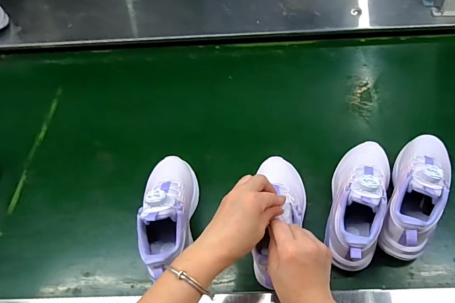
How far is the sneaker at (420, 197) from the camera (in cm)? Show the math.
Edges: (430, 134), (404, 260)
True span across the line of sight ≈ 19.7 cm
Apparent span = sqrt((430 - 404)^2 + (260 - 134)^2) = 129 px
Focal length ≈ 330 px
Distance from the camera = focal length * true span / apparent span = 330 * 19.7 / 129 = 50.4 cm
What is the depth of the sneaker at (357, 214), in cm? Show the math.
Edges: (366, 141), (349, 271)
True span across the line of sight ≈ 20.2 cm
Apparent span = sqrt((366 - 349)^2 + (271 - 141)^2) = 131 px
Distance from the camera = focal length * true span / apparent span = 330 * 20.2 / 131 = 50.9 cm
